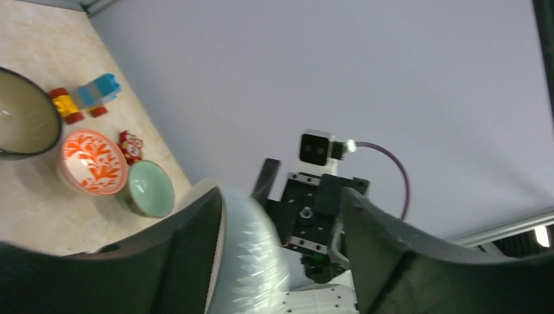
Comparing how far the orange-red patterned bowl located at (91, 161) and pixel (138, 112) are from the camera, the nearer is the orange-red patterned bowl located at (91, 161).
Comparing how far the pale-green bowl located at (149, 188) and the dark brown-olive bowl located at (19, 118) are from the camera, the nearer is the dark brown-olive bowl.
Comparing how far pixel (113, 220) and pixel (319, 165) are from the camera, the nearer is pixel (319, 165).
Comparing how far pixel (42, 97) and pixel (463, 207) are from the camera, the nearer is pixel (42, 97).
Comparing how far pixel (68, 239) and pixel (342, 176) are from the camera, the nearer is pixel (68, 239).
